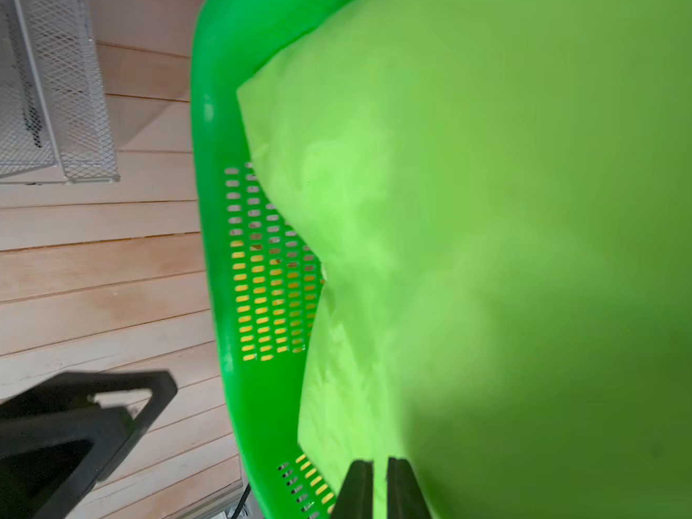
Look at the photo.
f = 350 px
1. Would you say the basket seen at (265, 8) is less than 13 inches from the gripper's fingertips? (Y/N)
Y
